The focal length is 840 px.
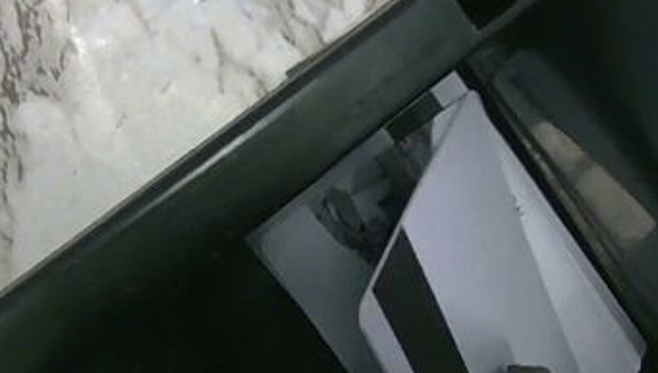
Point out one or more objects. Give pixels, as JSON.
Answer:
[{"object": "credit card", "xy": [502, 273]}]

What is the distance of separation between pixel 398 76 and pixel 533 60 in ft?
0.199

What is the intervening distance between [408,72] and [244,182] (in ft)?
0.071

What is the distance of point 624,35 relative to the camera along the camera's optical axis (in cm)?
12.0

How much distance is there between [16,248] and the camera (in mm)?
161

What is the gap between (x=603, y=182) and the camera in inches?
6.05

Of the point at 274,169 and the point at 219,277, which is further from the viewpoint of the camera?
the point at 219,277

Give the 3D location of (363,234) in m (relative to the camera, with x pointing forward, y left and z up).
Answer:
(0.168, -0.007, -0.010)

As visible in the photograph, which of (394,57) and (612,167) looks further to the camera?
(612,167)

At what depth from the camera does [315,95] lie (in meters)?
0.093

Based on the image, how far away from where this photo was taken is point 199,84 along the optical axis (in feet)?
0.553

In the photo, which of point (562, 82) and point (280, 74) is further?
point (280, 74)

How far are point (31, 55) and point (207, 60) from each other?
0.029 meters

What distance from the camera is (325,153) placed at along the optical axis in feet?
0.303

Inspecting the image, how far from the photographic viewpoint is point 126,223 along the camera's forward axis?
0.088 m

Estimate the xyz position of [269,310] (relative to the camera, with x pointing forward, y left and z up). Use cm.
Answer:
(16.5, 1.1, -2.4)

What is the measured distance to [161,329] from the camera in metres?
0.161

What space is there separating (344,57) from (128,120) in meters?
0.081
